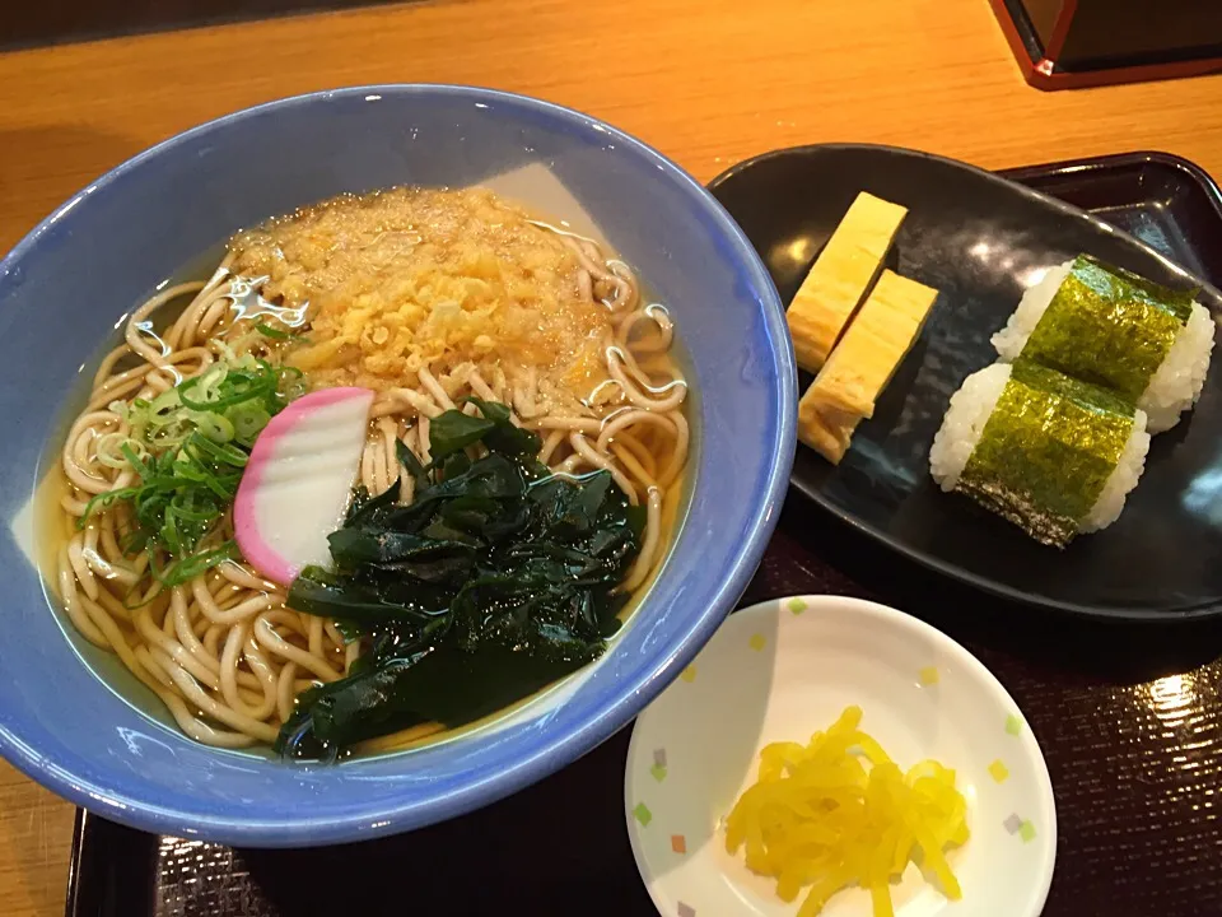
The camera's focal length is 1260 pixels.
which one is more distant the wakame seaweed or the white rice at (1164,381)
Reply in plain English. The white rice is more distant.
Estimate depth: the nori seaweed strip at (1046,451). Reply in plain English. About 35.4 cm from the camera.
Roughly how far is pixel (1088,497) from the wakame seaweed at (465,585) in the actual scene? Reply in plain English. Around 17.6 cm, point to point.
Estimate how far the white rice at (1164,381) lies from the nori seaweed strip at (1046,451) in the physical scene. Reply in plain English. ~4.4 cm
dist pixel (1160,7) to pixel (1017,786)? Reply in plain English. Approximately 28.0 cm.
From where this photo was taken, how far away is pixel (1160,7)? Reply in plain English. The depth is 42.7 cm.
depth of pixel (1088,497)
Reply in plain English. Roughly 34.4 cm.
